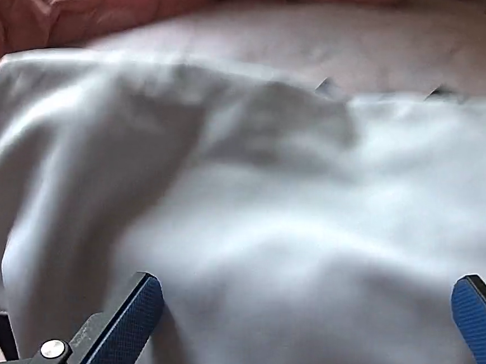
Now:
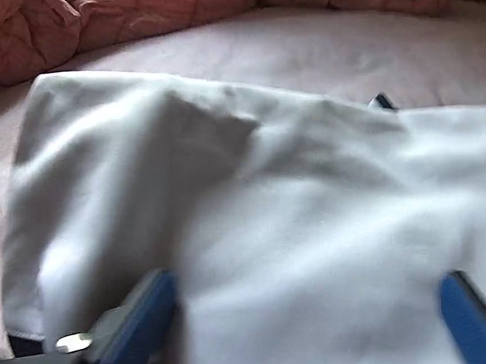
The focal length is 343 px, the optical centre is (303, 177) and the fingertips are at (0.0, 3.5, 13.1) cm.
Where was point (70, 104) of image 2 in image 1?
[30, 87]
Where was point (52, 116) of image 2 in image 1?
[13, 98]
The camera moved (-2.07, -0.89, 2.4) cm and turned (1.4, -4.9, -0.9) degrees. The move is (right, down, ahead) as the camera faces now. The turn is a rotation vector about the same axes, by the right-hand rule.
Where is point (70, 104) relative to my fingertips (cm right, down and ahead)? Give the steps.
Match in image 1: (30, 87)
Lens distortion: too large to triangulate
Estimated depth ≈ 16.7 cm
Right of the camera ≈ -13.9 cm
Down from the camera ≈ -4.3 cm
From the fingertips = (right, down, depth) − fingertips = (-13.9, -4.3, 16.7) − (0.0, 3.5, 13.1) = (-13.9, -7.8, 3.6) cm
Would the fingertips close on that exact spot? no
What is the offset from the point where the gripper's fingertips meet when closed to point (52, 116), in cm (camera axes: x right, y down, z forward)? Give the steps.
Match in image 1: (13, 98)
Lens distortion: too large to triangulate
Estimated depth ≈ 16.3 cm
Right of the camera ≈ -15.1 cm
Down from the camera ≈ -3.7 cm
From the fingertips = (right, down, depth) − fingertips = (-15.1, -3.7, 16.3) − (0.0, 3.5, 13.1) = (-15.1, -7.2, 3.2) cm
Would the fingertips close on that exact spot? no
